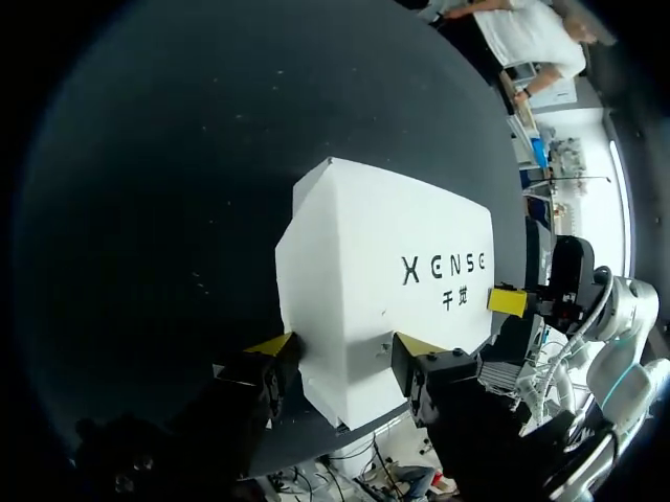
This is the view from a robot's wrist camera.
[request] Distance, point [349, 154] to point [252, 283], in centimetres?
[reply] 10.8 cm.
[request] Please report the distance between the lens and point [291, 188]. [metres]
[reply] 0.124 m.
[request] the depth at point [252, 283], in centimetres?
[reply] 11.3 cm.
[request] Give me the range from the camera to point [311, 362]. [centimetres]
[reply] 11.4 cm.
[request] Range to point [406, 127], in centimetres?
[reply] 17.9 cm.
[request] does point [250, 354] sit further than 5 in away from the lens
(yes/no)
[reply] No.
